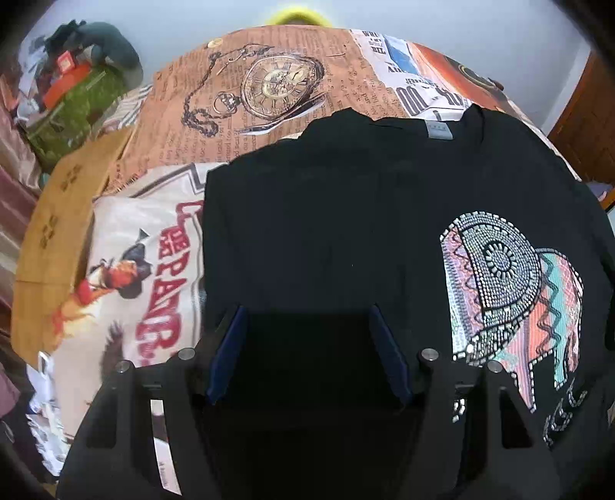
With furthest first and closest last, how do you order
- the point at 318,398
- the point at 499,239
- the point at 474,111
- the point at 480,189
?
the point at 474,111 > the point at 480,189 > the point at 499,239 > the point at 318,398

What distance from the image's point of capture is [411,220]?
0.14 meters

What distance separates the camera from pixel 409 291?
0.12 metres

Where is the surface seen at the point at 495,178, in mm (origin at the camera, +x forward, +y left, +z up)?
(152, -163, 61)

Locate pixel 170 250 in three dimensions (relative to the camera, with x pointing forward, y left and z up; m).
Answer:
(0.188, 0.125, -0.002)

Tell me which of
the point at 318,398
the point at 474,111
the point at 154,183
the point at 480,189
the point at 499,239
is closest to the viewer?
the point at 318,398

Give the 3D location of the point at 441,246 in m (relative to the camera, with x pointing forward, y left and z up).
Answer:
(0.124, -0.078, 0.001)

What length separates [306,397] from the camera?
0.10 metres

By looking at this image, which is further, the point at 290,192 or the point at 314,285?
the point at 290,192

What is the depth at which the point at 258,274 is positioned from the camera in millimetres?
131

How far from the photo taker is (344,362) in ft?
0.35

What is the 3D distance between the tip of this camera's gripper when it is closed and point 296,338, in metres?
0.02

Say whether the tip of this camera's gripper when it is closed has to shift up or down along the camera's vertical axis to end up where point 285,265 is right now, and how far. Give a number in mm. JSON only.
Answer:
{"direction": "up", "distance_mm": 25}

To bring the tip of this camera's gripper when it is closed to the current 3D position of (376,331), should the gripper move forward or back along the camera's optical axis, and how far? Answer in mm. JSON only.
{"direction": "back", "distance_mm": 30}

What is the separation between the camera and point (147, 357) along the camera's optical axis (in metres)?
0.12

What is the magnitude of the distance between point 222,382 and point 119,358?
0.372 ft

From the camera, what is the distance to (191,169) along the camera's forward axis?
0.798 ft

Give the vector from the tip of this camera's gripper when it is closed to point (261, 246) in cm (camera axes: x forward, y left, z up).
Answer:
(1.0, 2.8, 3.6)

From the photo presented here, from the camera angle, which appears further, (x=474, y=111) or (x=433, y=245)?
(x=474, y=111)

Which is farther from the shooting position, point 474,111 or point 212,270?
point 474,111

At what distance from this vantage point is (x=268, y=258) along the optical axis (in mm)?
136

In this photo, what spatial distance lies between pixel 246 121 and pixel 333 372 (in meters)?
0.31

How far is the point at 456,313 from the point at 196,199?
0.846ft

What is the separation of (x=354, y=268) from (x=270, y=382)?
2.93 inches

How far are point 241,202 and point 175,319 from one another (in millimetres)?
94

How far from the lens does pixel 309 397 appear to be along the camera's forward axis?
0.10 metres

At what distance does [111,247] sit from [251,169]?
168mm
